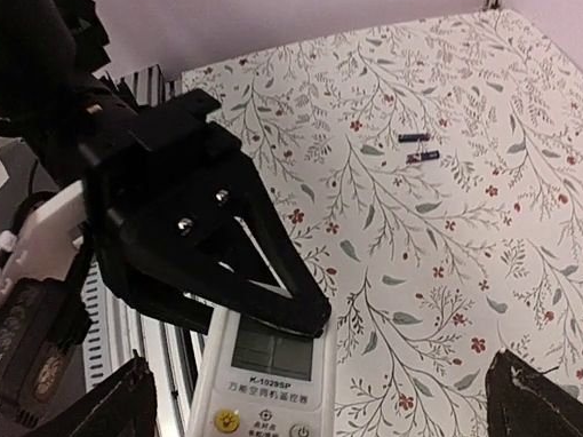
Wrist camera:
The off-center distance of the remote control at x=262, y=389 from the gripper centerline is 0.7 in to the left.
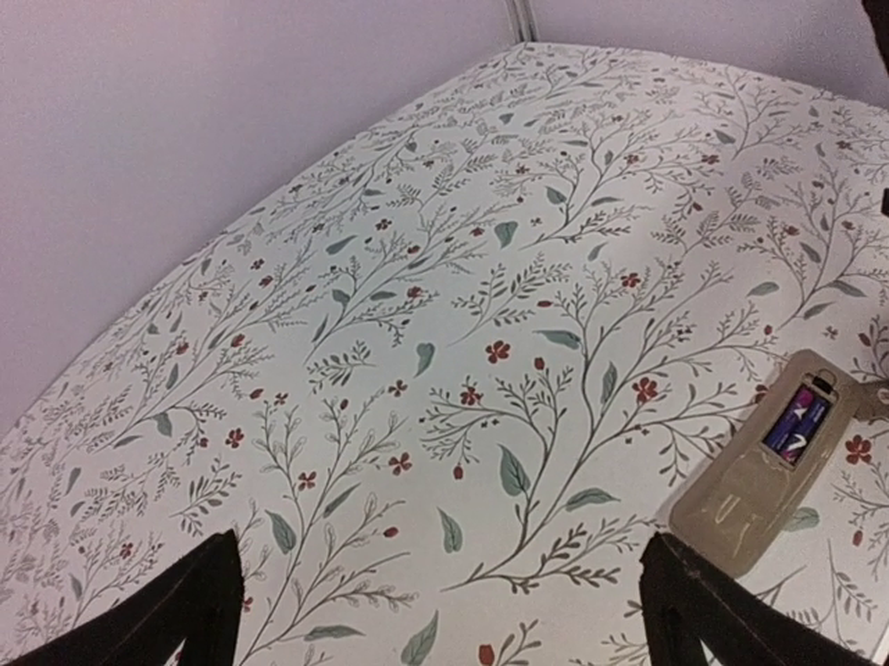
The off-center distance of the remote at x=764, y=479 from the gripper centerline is 5.8 in to the right.
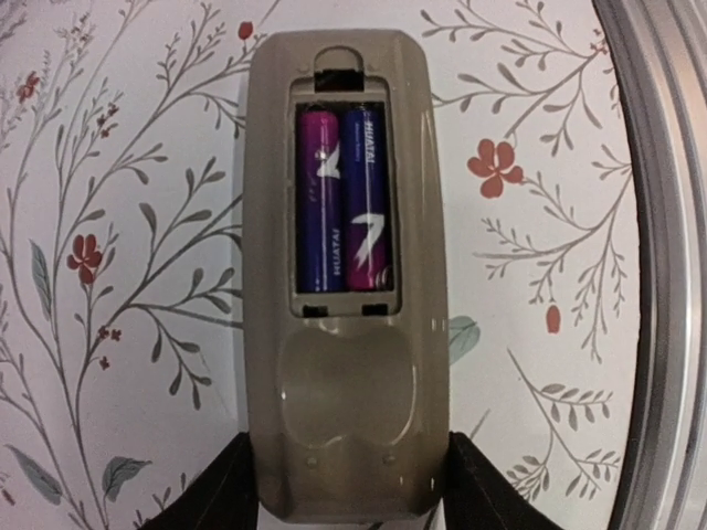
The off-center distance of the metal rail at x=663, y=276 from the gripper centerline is 4.5 in to the right.
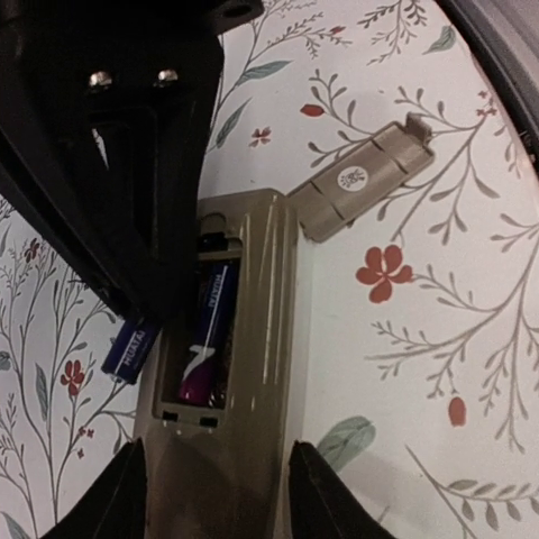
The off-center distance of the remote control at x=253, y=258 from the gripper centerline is 0.4 in to the right.
